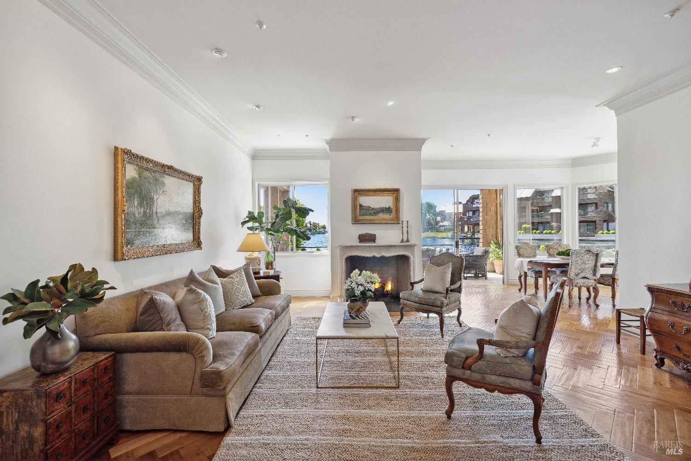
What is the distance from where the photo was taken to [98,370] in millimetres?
2035

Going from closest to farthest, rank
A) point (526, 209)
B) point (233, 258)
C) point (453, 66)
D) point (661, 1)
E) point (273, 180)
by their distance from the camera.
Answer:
point (661, 1)
point (453, 66)
point (233, 258)
point (273, 180)
point (526, 209)

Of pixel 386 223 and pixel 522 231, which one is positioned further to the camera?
pixel 522 231

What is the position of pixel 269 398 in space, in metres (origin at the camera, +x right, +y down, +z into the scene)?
(-0.61, 1.33, 2.68)

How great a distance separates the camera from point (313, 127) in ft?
17.1

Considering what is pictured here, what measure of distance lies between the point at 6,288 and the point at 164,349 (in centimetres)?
90

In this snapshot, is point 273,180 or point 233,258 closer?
point 233,258

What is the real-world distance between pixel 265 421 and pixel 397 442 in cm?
91

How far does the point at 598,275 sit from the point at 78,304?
6.81m

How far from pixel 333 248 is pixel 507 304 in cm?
326

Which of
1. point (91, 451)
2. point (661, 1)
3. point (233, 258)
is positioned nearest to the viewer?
point (91, 451)

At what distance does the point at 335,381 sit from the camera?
298 cm

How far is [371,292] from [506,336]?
146 centimetres

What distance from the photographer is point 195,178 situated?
3.98 m

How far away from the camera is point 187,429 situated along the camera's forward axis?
2254mm

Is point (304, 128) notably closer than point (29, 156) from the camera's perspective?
No

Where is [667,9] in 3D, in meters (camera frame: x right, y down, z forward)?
(2.33, -1.60, 2.44)

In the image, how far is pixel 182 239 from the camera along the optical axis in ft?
12.0

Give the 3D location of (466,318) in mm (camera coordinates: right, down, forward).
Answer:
(1820, 1323, 5055)

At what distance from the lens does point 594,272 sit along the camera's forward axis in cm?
559

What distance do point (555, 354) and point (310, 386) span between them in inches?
104

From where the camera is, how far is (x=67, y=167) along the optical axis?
2.22 metres

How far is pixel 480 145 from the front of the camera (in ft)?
21.2
